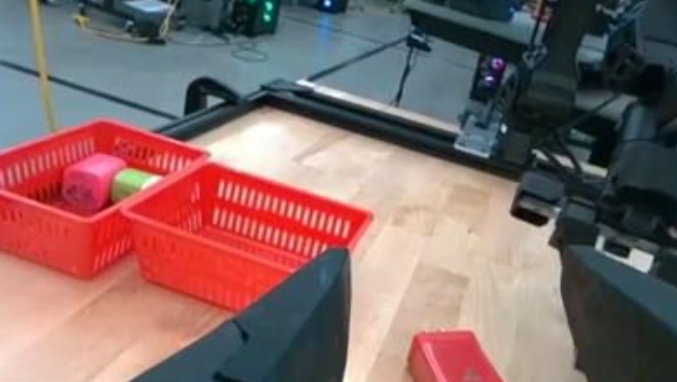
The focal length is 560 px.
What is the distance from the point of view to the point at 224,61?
158.48 inches

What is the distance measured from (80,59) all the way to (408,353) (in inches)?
141.92

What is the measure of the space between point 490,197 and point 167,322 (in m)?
0.42

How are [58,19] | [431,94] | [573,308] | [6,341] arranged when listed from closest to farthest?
[573,308], [6,341], [431,94], [58,19]

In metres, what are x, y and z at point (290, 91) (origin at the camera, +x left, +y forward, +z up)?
(0.069, 0.855, 0.151)

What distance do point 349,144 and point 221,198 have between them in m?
0.29

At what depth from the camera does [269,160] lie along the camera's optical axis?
2.149ft

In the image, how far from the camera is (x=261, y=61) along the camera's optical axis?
4.20 meters

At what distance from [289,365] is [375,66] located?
4271mm

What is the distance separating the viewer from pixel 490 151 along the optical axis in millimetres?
763

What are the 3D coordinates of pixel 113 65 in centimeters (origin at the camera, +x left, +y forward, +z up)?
(135.4, 355.0, 77.0)

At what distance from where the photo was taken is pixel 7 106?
2.81m

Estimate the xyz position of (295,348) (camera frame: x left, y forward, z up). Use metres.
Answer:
(0.005, 0.072, -0.020)

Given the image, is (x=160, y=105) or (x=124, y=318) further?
(x=160, y=105)

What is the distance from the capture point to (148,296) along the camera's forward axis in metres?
0.41

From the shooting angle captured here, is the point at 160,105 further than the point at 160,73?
No

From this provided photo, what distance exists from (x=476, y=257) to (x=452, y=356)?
0.19 meters

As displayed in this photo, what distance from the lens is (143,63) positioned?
366.0 cm

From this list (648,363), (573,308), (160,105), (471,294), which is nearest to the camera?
(648,363)

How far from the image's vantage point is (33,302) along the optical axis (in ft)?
1.25

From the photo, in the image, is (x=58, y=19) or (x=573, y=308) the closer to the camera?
(x=573, y=308)

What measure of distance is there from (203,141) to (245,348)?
2.031 ft

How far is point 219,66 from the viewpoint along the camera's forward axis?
3.88 meters
